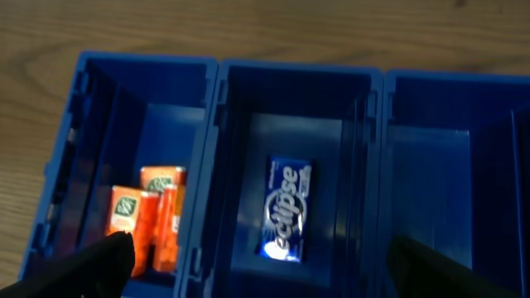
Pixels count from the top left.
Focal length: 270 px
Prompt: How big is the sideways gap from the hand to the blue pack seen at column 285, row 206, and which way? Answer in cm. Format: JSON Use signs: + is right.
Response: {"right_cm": 1.5}

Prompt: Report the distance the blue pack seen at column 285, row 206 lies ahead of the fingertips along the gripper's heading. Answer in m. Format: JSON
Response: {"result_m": 0.089}

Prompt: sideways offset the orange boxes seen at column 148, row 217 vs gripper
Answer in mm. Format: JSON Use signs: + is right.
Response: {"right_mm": -90}

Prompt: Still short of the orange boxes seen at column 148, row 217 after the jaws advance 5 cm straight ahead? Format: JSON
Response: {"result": true}

